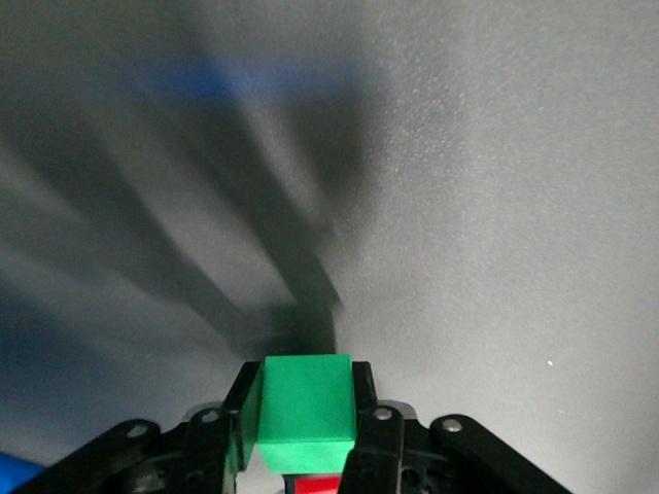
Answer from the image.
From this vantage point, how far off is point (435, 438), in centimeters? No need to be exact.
11

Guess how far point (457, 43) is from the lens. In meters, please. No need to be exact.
0.09

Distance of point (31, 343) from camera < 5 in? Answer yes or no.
No.

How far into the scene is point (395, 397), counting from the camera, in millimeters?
212

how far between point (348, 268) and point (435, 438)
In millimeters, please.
61

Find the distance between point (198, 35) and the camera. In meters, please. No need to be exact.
0.09

